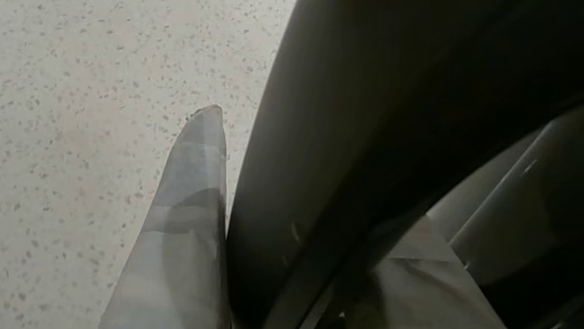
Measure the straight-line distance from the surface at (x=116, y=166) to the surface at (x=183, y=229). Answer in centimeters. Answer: approx. 22.9 cm
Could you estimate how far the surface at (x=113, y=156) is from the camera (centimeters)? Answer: approx. 30.6 cm
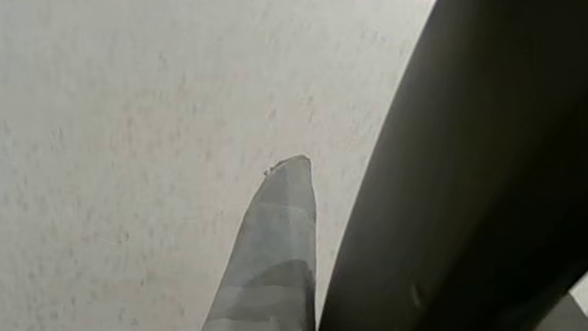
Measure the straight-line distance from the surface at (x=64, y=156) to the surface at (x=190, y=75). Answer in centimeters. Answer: approx. 10.0 cm
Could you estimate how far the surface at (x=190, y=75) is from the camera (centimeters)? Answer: approx. 45.5 cm
